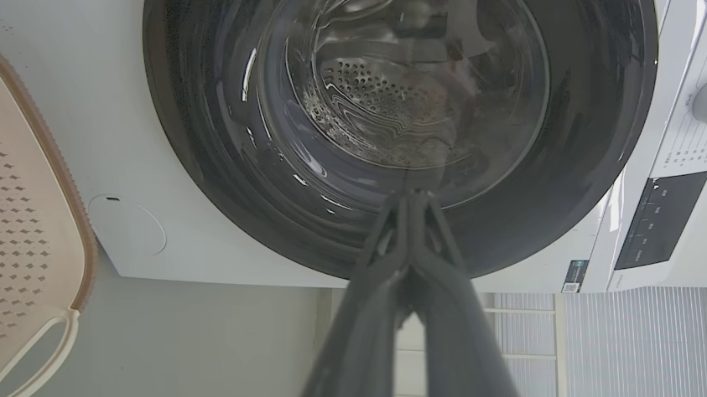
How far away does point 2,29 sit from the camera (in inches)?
18.74

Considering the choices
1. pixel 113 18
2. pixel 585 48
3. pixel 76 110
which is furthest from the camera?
pixel 76 110

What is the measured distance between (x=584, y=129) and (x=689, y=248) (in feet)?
1.01

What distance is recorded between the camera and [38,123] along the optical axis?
0.42 m

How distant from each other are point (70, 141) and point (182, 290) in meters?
0.44

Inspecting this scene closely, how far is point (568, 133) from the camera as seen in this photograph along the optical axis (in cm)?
40.3

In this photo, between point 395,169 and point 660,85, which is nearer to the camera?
point 660,85

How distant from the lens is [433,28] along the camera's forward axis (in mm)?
429

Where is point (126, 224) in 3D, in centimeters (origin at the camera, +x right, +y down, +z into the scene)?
(-31.5, 3.6, 62.9)

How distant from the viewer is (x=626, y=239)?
50.2 centimetres

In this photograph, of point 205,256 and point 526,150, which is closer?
point 526,150

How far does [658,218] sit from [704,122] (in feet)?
0.47

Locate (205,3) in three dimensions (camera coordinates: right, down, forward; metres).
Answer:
(-0.135, -0.179, 0.391)

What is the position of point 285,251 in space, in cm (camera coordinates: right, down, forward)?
(-8.4, 6.7, 54.7)

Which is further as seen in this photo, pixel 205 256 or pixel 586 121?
pixel 205 256

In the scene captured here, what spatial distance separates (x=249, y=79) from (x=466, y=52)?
236mm

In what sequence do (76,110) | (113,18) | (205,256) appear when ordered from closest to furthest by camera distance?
(113,18), (76,110), (205,256)

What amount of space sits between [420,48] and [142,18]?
27.2 centimetres

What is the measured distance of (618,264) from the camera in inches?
20.78

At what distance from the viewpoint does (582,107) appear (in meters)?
0.38

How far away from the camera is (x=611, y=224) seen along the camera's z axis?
1.596ft

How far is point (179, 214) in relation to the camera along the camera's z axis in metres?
0.60

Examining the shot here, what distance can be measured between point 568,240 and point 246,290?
908 mm
